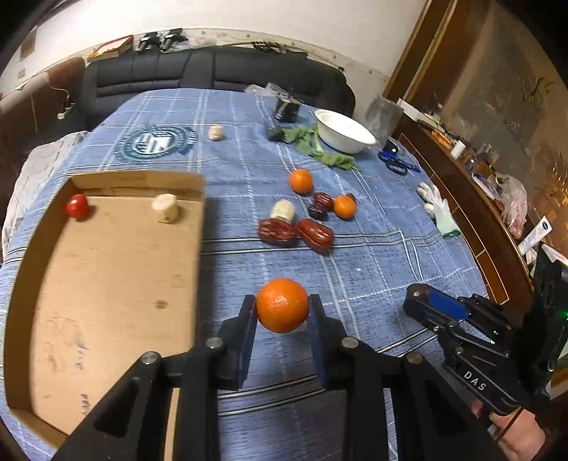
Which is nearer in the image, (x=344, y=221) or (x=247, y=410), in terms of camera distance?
(x=247, y=410)

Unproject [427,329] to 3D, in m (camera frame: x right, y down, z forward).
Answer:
(0.193, 0.113, 0.224)

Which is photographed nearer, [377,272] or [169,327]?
[169,327]

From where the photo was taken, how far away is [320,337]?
0.273ft

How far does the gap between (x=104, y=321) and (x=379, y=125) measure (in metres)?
0.647

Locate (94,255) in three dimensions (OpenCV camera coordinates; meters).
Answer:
(-0.192, 0.012, 0.166)

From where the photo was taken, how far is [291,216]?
0.247 metres

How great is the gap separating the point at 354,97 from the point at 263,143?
119.1 cm

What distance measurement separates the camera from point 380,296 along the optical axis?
0.238 m

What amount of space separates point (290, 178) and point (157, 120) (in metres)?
0.318

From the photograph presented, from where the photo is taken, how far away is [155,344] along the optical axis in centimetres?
14.4

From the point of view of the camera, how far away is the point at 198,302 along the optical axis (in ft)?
0.597

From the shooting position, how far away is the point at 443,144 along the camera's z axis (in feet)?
2.159

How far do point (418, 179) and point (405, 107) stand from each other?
2.232 ft

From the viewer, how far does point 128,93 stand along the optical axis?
79.7cm

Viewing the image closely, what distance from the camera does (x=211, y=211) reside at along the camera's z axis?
246 millimetres

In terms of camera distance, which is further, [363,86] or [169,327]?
[363,86]

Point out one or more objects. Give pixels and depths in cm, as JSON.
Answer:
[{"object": "bench", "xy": [373, 270], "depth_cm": 26.0}]
